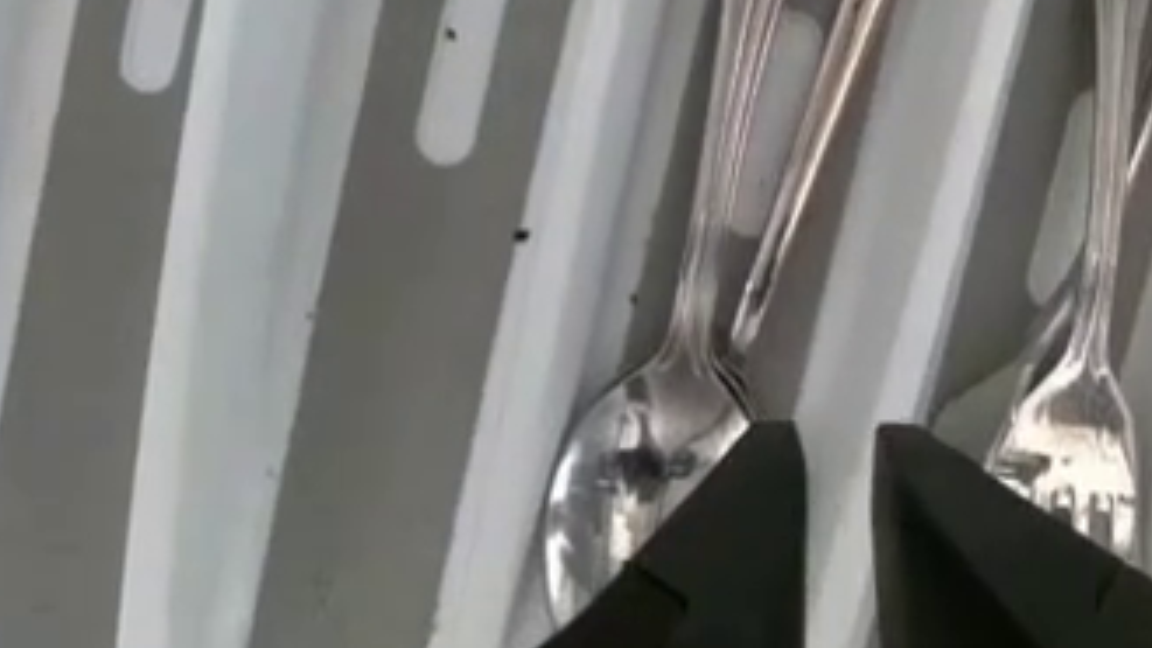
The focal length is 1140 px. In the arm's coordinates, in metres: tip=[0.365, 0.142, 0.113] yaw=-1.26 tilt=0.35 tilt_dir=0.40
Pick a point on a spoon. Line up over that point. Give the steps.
Spoon: at (656, 432)
Going straight down, the gripper lands at: (800, 385)
Offset right in the image ≈ -0.025 m
Offset up in the image ≈ -0.007 m
Image right, in the arm's axes = (cos(yaw), sin(yaw)) = (cos(-1.26), sin(-1.26)) = (0.306, -0.952)
Image up, in the arm's axes = (-sin(yaw), cos(yaw)) = (0.952, 0.306)
Move = offset right × image right + offset up × image up = -0.025 × (0.306, -0.952) + (-0.007) × (0.952, 0.306) = (-0.014, 0.022) m
Goal = tip + move = (0.365, 0.142) + (-0.014, 0.022) = (0.351, 0.164) m
Length of the move = √((-0.014)² + 0.022²) = 0.026 m
Already lined up (within 0.02 m)? 0.026 ≥ 0.02, so no
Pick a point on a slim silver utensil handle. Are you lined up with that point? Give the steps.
Slim silver utensil handle: at (859, 19)
Going straight down, the gripper lands at: (800, 385)
Offset right in the image ≈ 0.010 m
Offset up in the image ≈ 0.068 m
Image right, in the arm's axes = (cos(yaw), sin(yaw)) = (cos(-1.26), sin(-1.26)) = (0.306, -0.952)
Image up, in the arm's axes = (-sin(yaw), cos(yaw)) = (0.952, 0.306)
Move = offset right × image right + offset up × image up = 0.010 × (0.306, -0.952) + 0.068 × (0.952, 0.306) = (0.068, 0.011) m
Goal = tip + move = (0.365, 0.142) + (0.068, 0.011) = (0.433, 0.153) m
Length of the move = √(0.068² + 0.011²) = 0.069 m
Lined up (within 0.02 m)? 0.069 ≥ 0.02, so no
